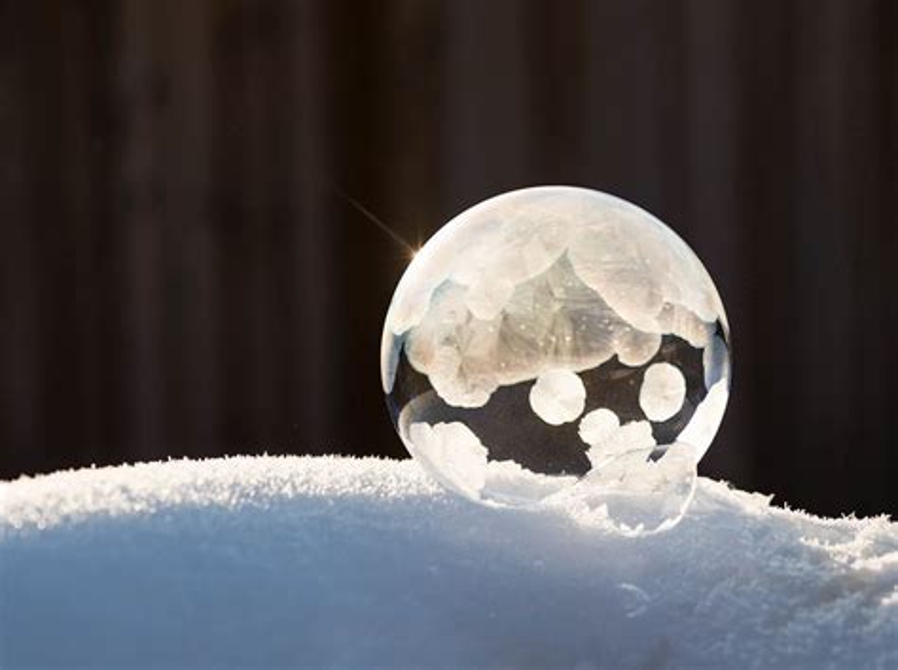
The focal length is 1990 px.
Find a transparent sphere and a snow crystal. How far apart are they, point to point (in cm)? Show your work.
Transparent sphere: at (559, 358), depth ≈ 39.6 cm
Snow crystal: at (557, 396), depth ≈ 39.7 cm
Offset in the image plane ≈ 0.8 cm
Depth offset = 39.7 − 39.6 = 0.1 cm
Distance = √(offset in the image plane² + depth offset²) = √(0.8² + 0.1²) = 0.8 cm
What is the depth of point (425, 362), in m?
0.411
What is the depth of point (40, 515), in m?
0.352
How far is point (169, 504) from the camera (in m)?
0.359
